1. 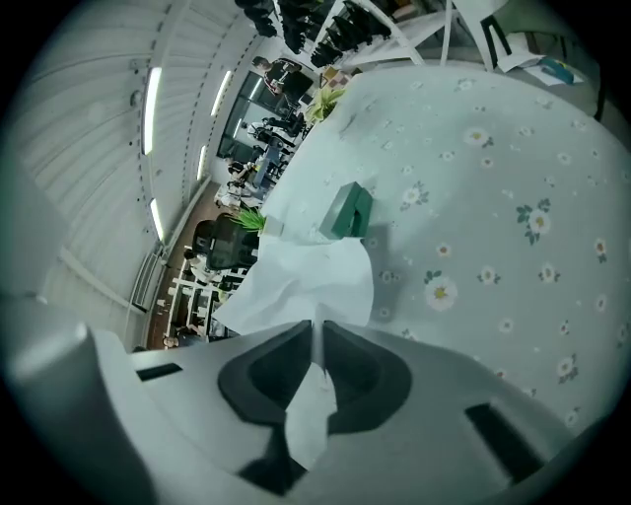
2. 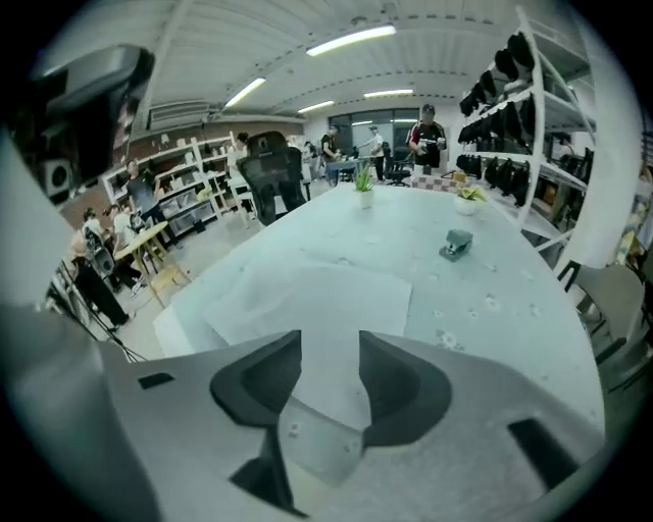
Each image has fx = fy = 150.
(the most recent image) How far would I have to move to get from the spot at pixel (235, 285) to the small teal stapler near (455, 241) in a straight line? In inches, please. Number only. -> 12.9
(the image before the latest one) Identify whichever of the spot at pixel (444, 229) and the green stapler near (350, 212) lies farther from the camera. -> green stapler near (350, 212)
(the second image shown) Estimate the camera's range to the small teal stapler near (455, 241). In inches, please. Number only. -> 7.2
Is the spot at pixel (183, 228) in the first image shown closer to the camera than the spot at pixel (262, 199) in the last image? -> No
